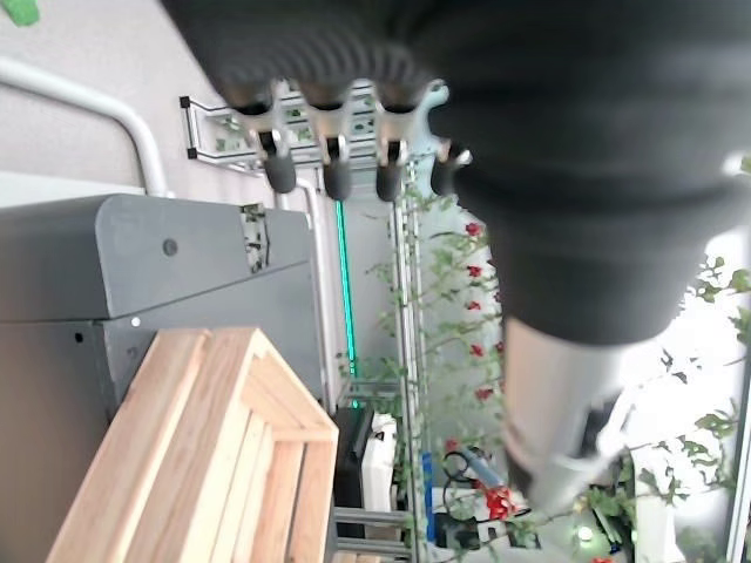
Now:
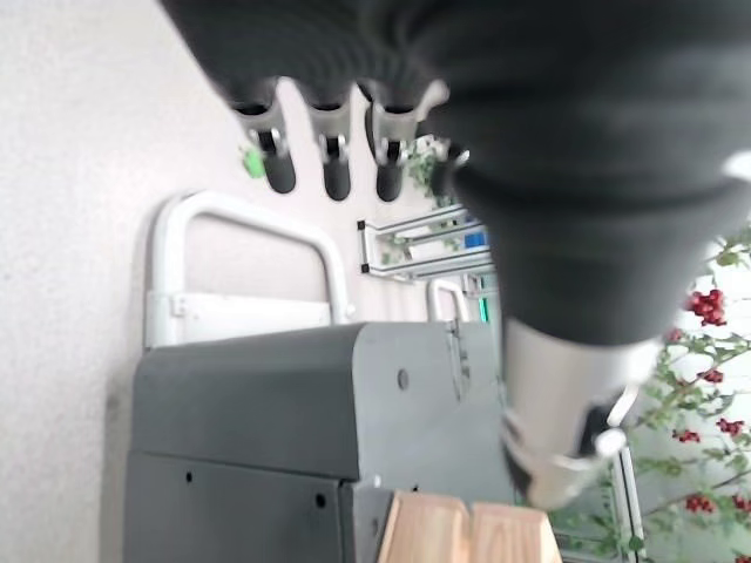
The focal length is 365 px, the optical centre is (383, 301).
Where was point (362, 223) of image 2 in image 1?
[185, 100]
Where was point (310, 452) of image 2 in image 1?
[66, 301]
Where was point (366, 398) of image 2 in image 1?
[116, 257]
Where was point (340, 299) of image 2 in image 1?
[157, 185]
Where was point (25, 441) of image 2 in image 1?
out of view
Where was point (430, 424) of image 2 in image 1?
[209, 288]
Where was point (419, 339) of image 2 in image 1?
[196, 217]
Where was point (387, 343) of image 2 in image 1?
[146, 215]
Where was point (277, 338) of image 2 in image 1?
[29, 207]
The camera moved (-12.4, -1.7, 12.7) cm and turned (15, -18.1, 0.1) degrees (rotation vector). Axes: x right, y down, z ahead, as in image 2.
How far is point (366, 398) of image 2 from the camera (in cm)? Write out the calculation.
In image 1: (116, 257)
Lens distortion: small
Corrected for the turn = (116, 257) rotated by (-15, 18.1, -0.1) degrees = (264, 354)
Disparity in x = 264 − 366 = -102 px
Pixels from centre = 264 − 383 = -119 px
Depth = (focal length × move right − pixels from centre × move ahead) ÷ disparity = (365 × (-12.4) − (-119) × 12.7) ÷ (-102) = (-4526 − (-1511.3)) ÷ (-102) = -3014.7 ÷ (-102) = 29.6 cm
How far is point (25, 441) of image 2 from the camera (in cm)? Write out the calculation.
In image 1: out of view, so can't triangulate
Estimated depth ≈ 40.0 cm
